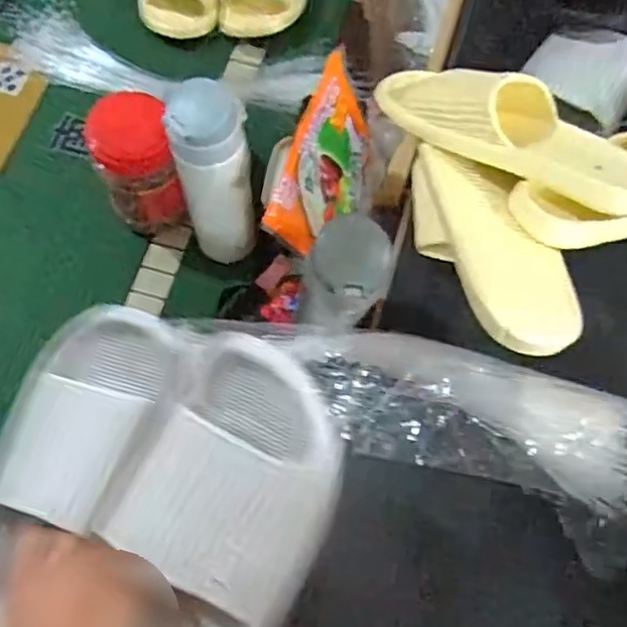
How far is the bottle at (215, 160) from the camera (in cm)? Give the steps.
Edges: (193, 77), (234, 263)
Actual size ≈ 18.0 cm
Apparent size = √((234 − 193)² + (263 − 77)²) = 190 px
Focal length ≈ 650 px
Depth = focal length × actual size / apparent size = 650 × 18.0 / 190 = 61.6 cm
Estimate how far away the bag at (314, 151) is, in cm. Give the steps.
Edges: (344, 51), (271, 235)
Actual size ≈ 18.1 cm
Apparent size = √((344 − 271)² + (235 − 51)²) = 198 px
Depth = focal length × actual size / apparent size = 650 × 18.1 / 198 = 59.4 cm
